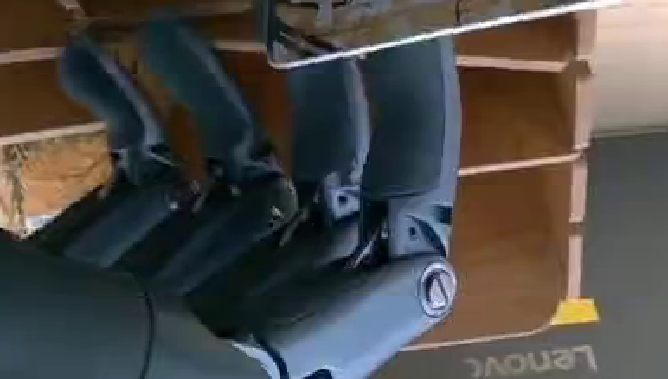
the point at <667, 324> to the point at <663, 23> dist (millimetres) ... 134
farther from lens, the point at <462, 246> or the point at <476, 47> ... point at <462, 246>
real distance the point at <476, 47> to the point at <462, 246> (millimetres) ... 79
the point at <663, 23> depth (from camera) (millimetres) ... 310
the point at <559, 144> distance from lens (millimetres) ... 177
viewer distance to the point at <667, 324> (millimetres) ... 329
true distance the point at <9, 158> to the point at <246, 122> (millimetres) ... 73
